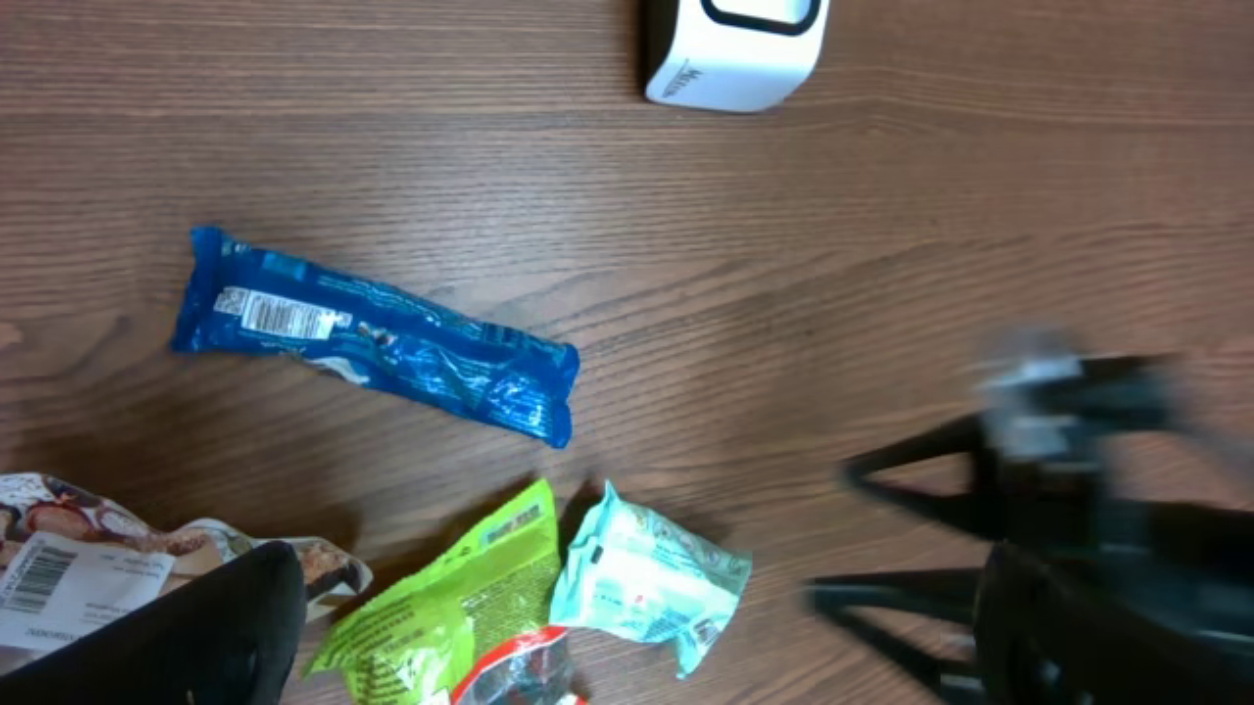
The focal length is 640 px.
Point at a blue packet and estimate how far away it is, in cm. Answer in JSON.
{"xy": [271, 304], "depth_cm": 28.5}
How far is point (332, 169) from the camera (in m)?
0.321
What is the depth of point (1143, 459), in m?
0.569
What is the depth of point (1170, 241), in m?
0.569
